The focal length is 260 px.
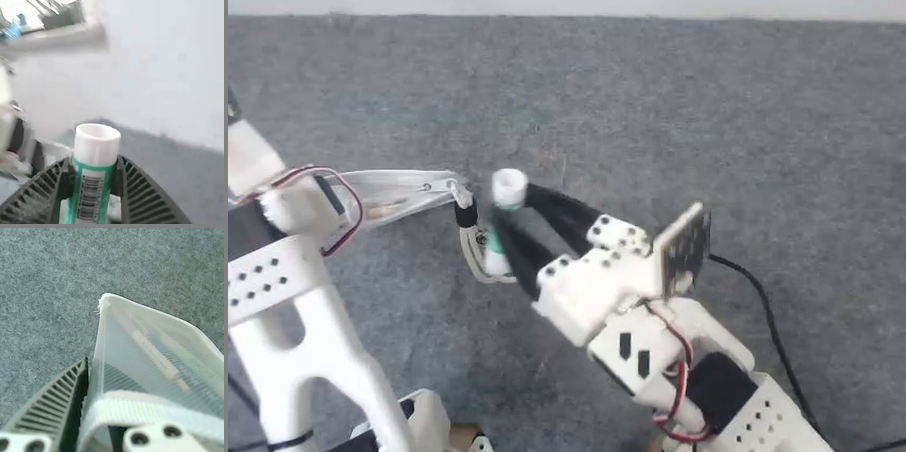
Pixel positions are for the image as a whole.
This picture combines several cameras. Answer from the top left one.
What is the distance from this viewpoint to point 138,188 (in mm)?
103

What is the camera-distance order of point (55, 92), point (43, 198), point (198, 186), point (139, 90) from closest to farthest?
point (43, 198) < point (198, 186) < point (139, 90) < point (55, 92)

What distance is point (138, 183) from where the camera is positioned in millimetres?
106

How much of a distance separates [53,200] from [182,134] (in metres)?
0.544

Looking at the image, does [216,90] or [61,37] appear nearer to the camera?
[216,90]

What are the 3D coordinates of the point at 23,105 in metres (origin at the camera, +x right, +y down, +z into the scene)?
(-0.425, -0.031, 1.256)

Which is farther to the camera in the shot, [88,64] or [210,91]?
[88,64]

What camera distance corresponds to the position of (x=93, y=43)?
2.341 ft

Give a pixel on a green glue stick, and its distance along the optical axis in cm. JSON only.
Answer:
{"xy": [89, 193], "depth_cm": 11.8}

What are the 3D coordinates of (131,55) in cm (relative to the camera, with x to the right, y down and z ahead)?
(4.6, -13.5, 63.3)

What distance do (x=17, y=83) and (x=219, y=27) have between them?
96.0cm

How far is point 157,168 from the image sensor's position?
0.517 metres

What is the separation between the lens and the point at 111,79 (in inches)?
28.17

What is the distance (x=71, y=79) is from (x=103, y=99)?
15.0cm

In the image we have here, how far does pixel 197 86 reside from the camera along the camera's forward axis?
0.536m

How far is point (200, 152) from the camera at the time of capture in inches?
21.16

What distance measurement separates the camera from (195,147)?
0.557 m

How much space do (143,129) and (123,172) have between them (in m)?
0.586
